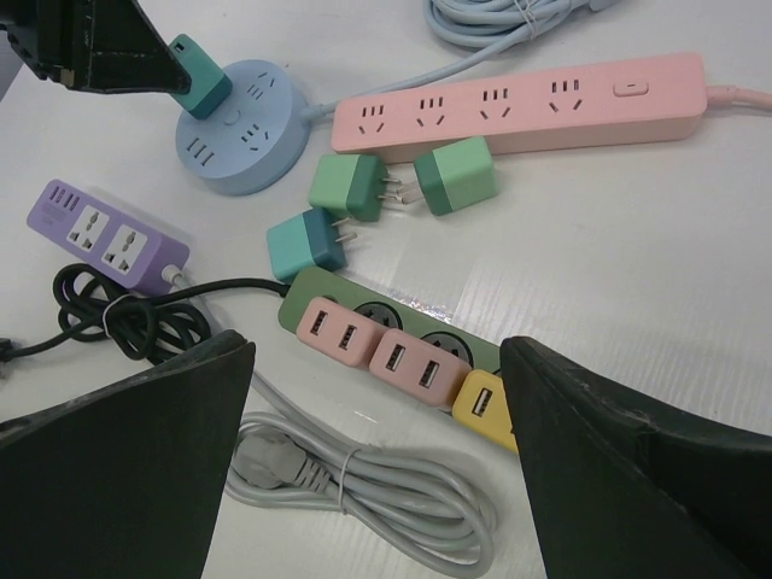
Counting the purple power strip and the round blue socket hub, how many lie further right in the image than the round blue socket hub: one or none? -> None.
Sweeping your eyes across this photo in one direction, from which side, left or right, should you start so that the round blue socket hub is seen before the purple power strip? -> Right.
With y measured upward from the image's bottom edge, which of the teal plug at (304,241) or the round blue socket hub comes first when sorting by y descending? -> The round blue socket hub.
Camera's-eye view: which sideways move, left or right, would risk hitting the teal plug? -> Left.
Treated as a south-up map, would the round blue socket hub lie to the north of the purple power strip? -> No.
